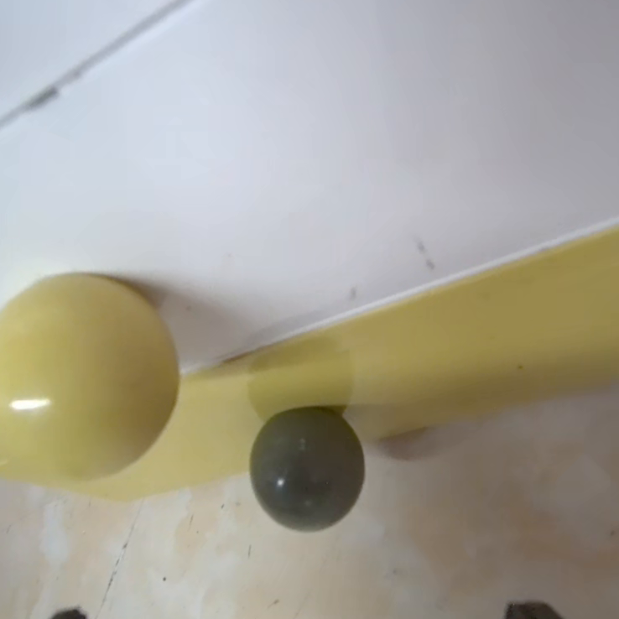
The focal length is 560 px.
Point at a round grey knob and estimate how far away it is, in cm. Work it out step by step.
Position in the image: (308, 467)
Edges: (250, 469), (364, 469)
Span in the image = 364 − 250 = 114 px
Real span ≈ 2.7 cm
Distance = focal length × real span / span in the image = 560 × 2.7 / 114 = 13.3 cm
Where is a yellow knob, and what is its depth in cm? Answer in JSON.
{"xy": [79, 351], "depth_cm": 7.5}
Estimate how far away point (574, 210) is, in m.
0.08
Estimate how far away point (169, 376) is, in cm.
8.3
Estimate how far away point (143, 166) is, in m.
0.07
